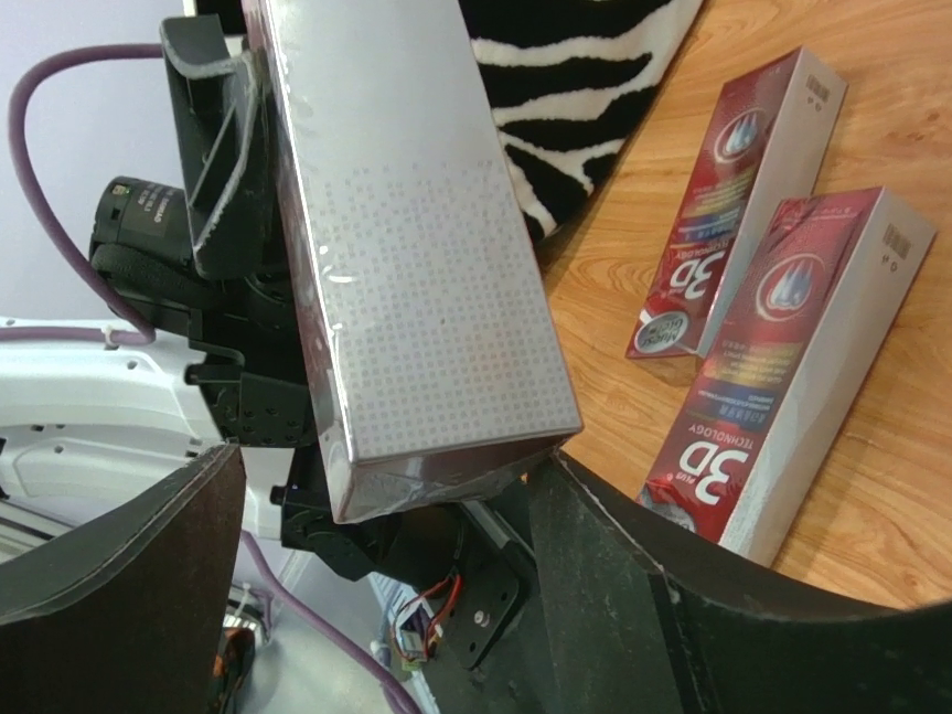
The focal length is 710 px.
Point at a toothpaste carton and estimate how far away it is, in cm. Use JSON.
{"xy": [846, 243], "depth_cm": 31.2}
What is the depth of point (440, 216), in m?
0.14
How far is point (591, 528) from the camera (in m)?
0.10
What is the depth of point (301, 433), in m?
0.38
